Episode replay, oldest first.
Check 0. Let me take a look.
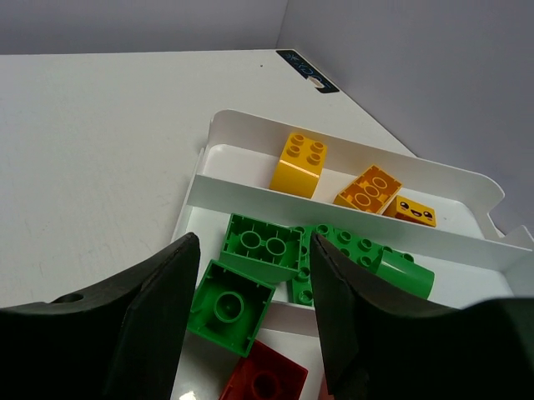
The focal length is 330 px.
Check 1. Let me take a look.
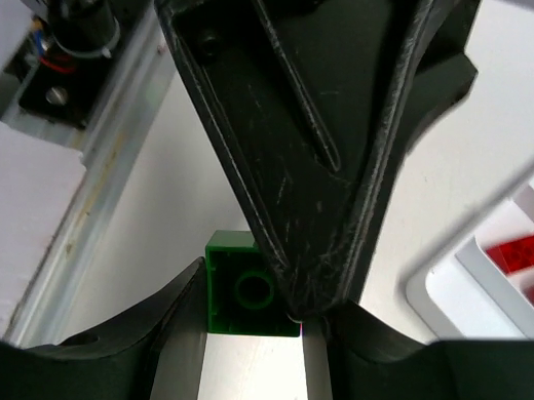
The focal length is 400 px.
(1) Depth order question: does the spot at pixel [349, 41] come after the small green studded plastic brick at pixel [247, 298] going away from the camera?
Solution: no
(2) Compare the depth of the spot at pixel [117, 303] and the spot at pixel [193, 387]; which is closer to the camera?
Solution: spot at pixel [193, 387]
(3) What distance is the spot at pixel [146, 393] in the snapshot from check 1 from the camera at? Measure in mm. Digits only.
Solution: 71
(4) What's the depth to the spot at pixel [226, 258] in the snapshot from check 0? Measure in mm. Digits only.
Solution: 190
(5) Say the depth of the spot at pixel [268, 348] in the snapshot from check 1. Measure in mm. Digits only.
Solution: 352
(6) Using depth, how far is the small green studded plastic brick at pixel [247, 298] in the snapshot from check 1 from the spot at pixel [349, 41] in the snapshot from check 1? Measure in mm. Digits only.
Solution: 83
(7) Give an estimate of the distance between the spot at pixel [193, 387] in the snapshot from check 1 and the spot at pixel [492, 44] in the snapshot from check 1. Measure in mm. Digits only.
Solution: 571
